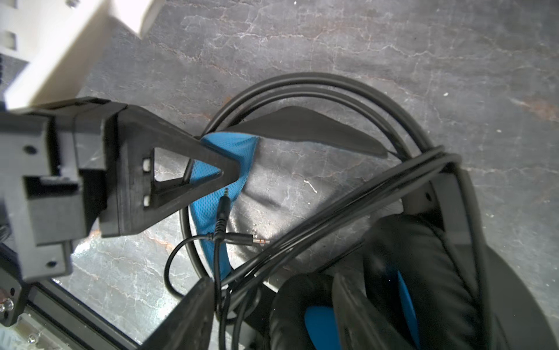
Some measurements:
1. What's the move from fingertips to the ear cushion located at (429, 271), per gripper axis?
2.9 inches to the right, 0.4 inches up and 0.0 inches back, relative to the hand.
